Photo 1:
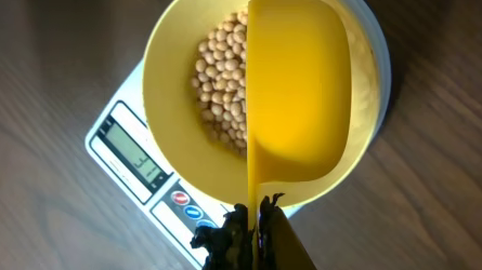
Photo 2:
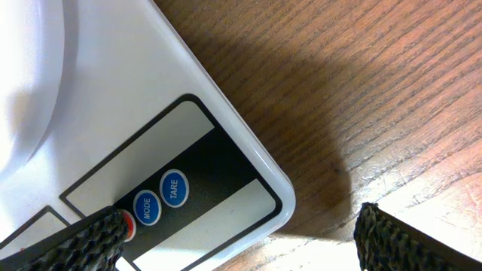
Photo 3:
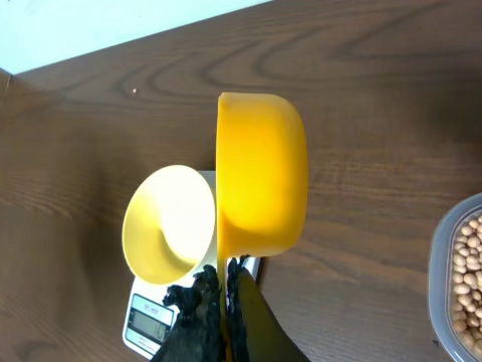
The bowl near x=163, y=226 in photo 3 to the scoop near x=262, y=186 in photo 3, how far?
286 millimeters.
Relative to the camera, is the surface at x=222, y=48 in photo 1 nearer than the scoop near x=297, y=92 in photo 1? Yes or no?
No.
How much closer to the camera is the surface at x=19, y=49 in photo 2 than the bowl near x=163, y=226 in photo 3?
286 millimeters.
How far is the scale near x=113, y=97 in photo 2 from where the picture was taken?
83 millimeters.
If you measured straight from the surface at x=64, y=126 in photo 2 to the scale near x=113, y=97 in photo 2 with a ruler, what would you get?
21 millimeters.
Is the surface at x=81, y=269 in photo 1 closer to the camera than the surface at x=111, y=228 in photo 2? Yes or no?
No.
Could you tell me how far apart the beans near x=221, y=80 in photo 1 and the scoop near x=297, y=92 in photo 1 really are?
111 millimeters.
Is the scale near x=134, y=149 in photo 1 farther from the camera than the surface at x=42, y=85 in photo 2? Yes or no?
Yes.
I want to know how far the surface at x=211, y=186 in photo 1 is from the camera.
190 millimeters.
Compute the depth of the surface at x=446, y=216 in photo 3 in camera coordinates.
219 millimeters.
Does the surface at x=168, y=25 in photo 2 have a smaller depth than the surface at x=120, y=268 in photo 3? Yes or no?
Yes.
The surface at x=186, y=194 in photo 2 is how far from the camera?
89 millimeters.
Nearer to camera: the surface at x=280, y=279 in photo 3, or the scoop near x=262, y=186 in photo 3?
The scoop near x=262, y=186 in photo 3.
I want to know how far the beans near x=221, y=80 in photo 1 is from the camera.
204 millimeters.
